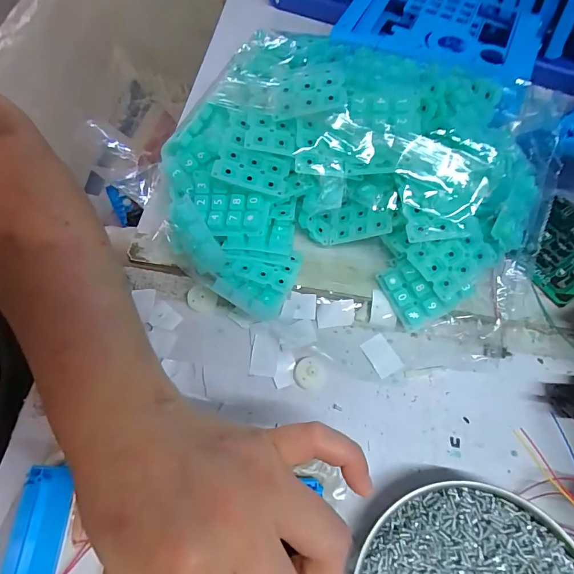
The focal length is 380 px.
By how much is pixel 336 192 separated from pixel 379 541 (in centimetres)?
22.7

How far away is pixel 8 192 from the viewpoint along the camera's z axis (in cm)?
22.4

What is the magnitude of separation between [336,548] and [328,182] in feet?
0.712

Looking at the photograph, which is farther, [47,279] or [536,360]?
[536,360]

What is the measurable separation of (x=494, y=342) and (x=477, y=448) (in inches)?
3.07

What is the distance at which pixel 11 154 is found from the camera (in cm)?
23.1

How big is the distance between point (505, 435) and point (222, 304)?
0.226 meters

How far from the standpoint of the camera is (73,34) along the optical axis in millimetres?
1086

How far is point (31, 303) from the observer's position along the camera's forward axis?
0.211 meters

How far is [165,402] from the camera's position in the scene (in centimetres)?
19.6

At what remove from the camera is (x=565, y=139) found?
0.281 meters

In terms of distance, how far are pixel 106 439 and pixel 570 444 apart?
0.294 m

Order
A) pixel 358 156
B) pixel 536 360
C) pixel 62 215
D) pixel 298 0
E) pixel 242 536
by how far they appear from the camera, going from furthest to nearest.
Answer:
pixel 298 0, pixel 536 360, pixel 358 156, pixel 62 215, pixel 242 536

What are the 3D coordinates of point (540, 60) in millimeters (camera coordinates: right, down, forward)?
(244, -218, 369)

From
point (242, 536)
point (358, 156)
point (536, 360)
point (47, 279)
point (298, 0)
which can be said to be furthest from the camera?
point (298, 0)

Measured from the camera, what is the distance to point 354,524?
0.247 meters

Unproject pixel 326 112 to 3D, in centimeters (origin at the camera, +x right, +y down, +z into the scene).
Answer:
(2.6, -11.7, 25.7)

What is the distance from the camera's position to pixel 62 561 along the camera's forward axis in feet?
0.680

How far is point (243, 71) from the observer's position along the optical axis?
28.7 cm

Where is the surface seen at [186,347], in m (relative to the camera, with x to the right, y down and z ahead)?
(-0.077, 0.047, 0.295)

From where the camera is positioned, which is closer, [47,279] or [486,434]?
[47,279]

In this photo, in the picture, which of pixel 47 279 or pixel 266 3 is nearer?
pixel 47 279

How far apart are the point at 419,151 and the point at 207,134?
0.481ft
